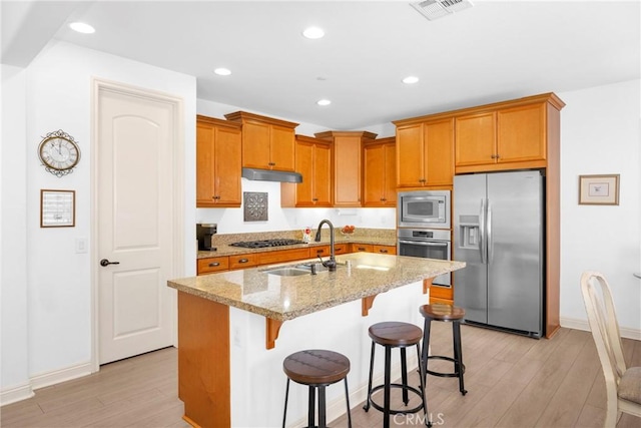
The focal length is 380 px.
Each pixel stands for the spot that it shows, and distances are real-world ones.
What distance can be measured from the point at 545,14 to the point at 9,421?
4.41 metres

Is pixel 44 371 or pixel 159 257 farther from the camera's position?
pixel 159 257

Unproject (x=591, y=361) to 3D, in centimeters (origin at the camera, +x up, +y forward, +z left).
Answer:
(-130, 337, -238)

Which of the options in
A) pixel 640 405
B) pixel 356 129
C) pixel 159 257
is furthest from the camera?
pixel 356 129

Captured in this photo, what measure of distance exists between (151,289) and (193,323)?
154 cm

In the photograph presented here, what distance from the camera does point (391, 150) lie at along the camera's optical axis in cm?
562

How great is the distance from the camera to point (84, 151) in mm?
3102

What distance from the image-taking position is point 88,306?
3131mm

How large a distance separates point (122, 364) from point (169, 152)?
6.40ft

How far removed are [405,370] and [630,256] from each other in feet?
10.1

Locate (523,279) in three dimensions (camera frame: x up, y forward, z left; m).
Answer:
(-0.69, 4.04, -2.14)

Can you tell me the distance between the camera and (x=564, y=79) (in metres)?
3.91

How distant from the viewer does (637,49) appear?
3168mm

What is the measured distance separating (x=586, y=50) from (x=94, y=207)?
4282 millimetres

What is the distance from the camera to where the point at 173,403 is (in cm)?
265

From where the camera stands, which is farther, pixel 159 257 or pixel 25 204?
pixel 159 257

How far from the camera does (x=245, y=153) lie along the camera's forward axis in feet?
15.3

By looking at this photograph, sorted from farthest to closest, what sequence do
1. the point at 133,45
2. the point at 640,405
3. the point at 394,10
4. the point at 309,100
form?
1. the point at 309,100
2. the point at 133,45
3. the point at 394,10
4. the point at 640,405

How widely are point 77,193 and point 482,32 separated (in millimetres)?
3373

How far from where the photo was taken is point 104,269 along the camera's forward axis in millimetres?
3305

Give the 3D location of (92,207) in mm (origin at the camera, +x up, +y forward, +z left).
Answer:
(49, 3141, 1870)

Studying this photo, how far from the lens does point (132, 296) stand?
3.48m

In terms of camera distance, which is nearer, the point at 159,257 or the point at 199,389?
the point at 199,389
